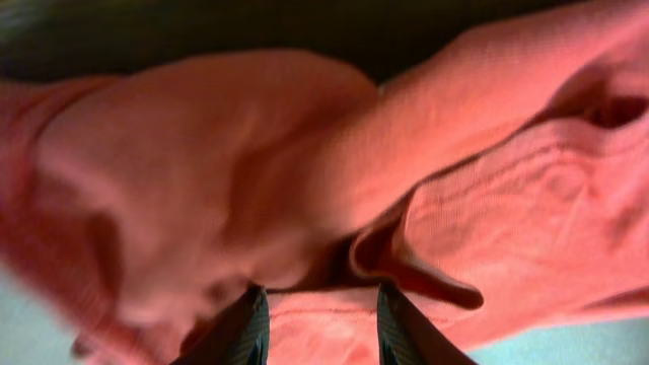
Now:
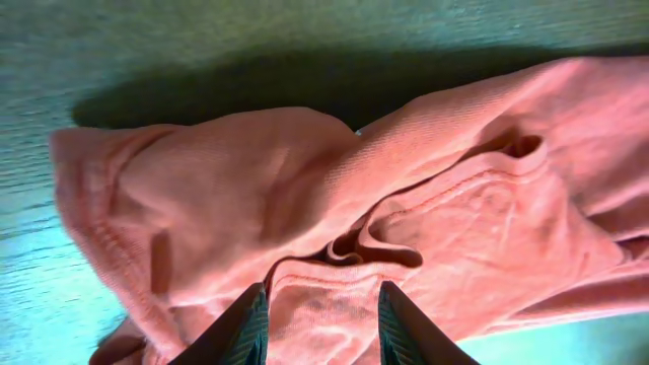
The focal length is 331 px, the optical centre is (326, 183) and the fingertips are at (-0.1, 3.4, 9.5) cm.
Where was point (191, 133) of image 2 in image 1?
[131, 86]
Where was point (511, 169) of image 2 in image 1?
[591, 145]
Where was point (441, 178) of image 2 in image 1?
[493, 156]
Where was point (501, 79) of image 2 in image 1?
[599, 1]
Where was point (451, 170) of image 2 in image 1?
[508, 145]
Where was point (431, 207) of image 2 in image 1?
[475, 194]
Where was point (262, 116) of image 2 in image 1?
[235, 61]
